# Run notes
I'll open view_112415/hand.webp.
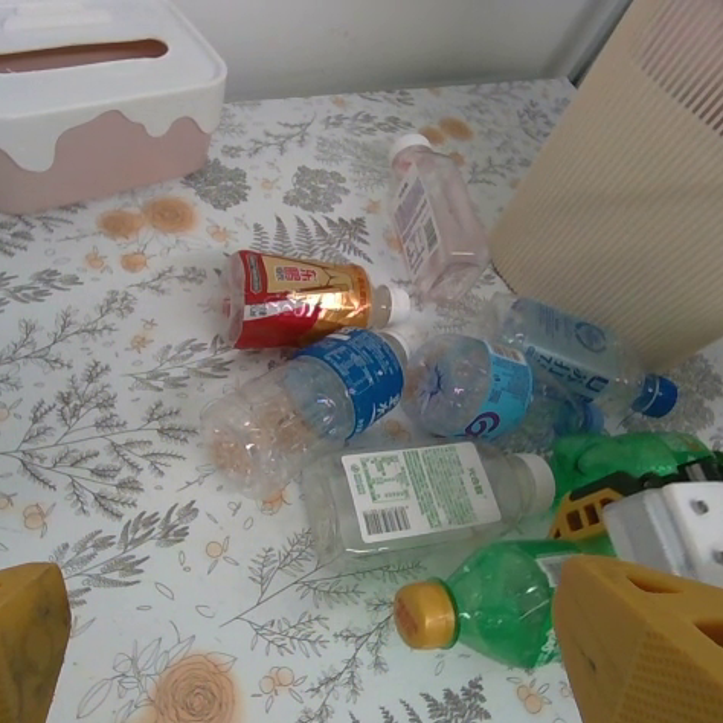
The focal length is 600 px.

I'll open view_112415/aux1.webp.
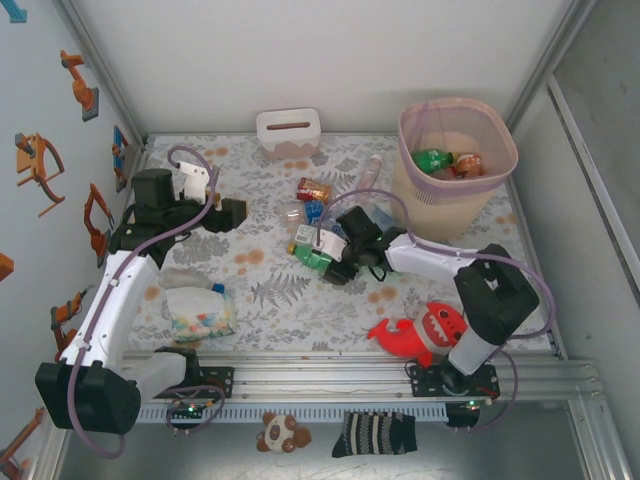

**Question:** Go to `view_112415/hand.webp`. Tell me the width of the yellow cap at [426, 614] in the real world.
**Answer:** 1.3 inches.

